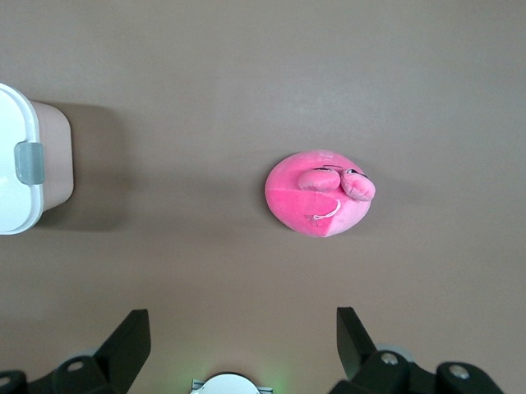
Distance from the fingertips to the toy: 33.4 cm.
